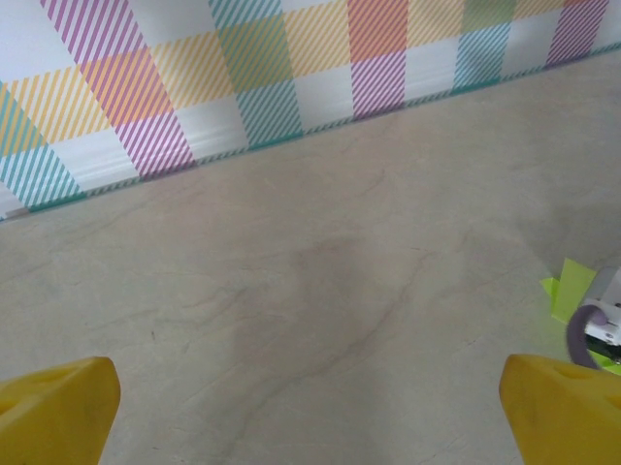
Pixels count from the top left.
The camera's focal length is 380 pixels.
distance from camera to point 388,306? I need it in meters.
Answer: 0.375
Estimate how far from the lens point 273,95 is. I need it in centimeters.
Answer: 55.3
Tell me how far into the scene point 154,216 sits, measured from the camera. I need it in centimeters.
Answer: 50.8
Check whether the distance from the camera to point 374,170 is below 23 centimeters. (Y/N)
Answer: N.
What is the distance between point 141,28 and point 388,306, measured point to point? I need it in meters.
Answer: 0.429
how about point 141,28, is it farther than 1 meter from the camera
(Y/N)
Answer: N.
